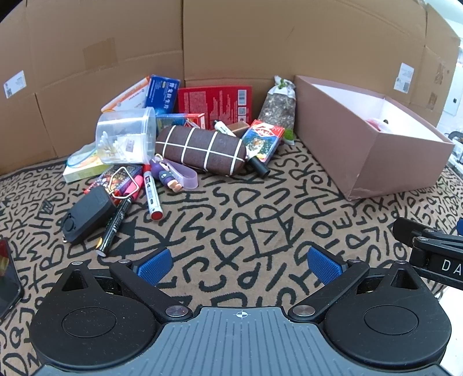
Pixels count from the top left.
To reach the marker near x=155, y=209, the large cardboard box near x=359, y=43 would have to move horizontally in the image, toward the left.
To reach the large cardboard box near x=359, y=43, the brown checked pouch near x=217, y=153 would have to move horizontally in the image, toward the right.
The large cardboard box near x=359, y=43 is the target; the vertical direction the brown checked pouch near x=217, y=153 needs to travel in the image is up.
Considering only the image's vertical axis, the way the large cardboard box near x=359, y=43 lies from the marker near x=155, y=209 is up.
